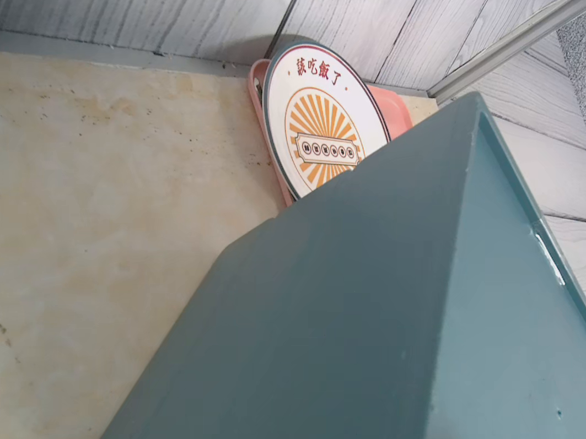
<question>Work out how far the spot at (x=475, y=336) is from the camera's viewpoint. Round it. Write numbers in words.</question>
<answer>four inches</answer>
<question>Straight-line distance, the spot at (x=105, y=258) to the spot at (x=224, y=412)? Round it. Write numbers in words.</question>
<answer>six inches</answer>
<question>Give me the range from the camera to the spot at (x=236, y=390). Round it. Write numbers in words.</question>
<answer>five inches</answer>
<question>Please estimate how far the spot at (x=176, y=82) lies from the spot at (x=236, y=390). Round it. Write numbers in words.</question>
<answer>eleven inches</answer>
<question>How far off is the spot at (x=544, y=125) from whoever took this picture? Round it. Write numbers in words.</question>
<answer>twenty-five inches</answer>
